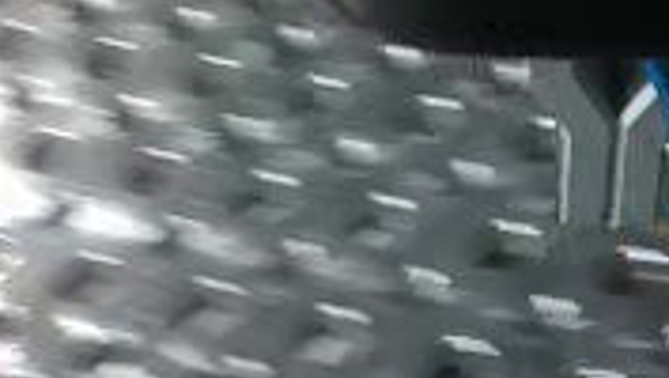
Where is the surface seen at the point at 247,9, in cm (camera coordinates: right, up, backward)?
(-1.5, 3.3, -21.2)

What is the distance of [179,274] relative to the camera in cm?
18.4

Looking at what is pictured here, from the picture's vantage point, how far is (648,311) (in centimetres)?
16.1

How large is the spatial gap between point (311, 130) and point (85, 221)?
38mm

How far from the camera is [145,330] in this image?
0.180 m

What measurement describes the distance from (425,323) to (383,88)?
0.045 m

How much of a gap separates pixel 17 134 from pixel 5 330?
3.8cm

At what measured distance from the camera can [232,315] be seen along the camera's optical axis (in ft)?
0.582

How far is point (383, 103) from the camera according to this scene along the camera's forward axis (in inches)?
7.59

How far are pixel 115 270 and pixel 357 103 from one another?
0.046m

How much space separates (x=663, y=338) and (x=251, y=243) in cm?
6.5

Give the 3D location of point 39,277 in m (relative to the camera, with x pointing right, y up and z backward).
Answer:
(-0.045, -0.014, -0.189)

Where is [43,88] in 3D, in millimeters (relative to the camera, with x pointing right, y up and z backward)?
(-50, 18, -212)

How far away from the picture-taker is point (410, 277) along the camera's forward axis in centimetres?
17.4

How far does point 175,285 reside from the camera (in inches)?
7.20

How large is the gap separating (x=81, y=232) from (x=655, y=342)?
9.2cm

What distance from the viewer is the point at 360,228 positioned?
18.1cm

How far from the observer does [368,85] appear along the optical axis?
196 millimetres
